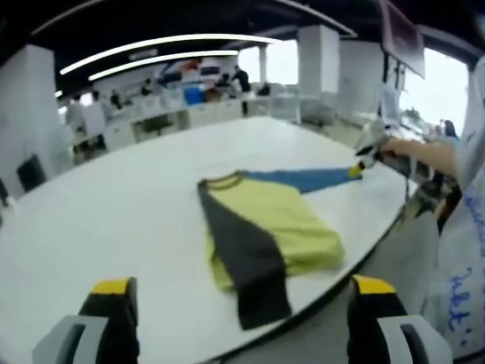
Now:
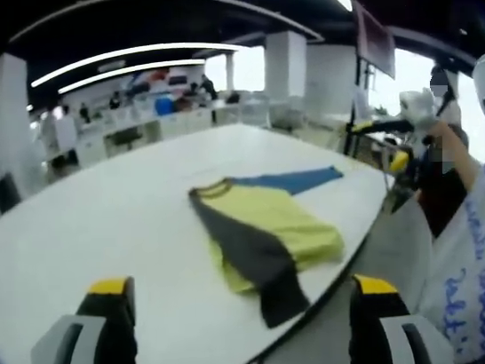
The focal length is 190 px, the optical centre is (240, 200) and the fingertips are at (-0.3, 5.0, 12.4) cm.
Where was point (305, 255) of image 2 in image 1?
[298, 259]
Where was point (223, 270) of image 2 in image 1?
[212, 264]
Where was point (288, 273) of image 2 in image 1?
[276, 277]
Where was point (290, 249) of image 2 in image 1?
[282, 252]
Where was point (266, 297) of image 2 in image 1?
[244, 298]
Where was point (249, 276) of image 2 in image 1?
[231, 273]
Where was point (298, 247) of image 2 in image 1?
[292, 250]
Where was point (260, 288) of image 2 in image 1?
[239, 288]
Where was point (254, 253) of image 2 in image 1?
[244, 251]
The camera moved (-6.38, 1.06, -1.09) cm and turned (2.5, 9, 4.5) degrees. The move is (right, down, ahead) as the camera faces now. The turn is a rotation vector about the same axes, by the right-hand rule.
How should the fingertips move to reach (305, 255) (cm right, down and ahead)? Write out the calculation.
Same point in image 1: (298, 259)
Lens distortion: small
Corrected for the turn = (298, 259) rotated by (-2.5, -9, -4.5) degrees = (272, 262)
Parallax in x = 272 - 305 = -33 px
Pixels from centre = 272 - 240 = 32 px
Depth = (focal length * move right - pixels from centre * move ahead) / parallax = (190 * (-6.38) - 32 * (-1.09)) / (-33) = (-1212.2 - (-34.88)) / (-33) = -1177.32 / (-33) = 35.7 cm
Right of the camera ≈ 13.0 cm
Down from the camera ≈ 11.1 cm
Offset = (right, down, depth) - fingertips = (13.0, 11.1, 35.7) - (-0.3, 5.0, 12.4) = (13.3, 6.1, 23.3) cm
If I closed now, would that point be between the fingertips? no
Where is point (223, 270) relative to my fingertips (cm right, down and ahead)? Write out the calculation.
Same point in image 1: (212, 264)
Lens distortion: small
Corrected for the turn = (212, 264) rotated by (-2.5, -9, -4.5) degrees = (186, 279)
Parallax in x = 186 - 223 = -37 px
Pixels from centre = 186 - 240 = -54 px
Depth = (focal length * move right - pixels from centre * move ahead) / parallax = (190 * (-6.38) - (-54) * (-1.09)) / (-37) = (-1212.2 - 58.86) / (-37) = -1271.06 / (-37) = 34.4 cm
Right of the camera ≈ -3.3 cm
Down from the camera ≈ 13.3 cm
Offset = (right, down, depth) - fingertips = (-3.3, 13.3, 34.4) - (-0.3, 5.0, 12.4) = (-3.0, 8.3, 22.0) cm
If I closed now, would that point be between the fingertips? no
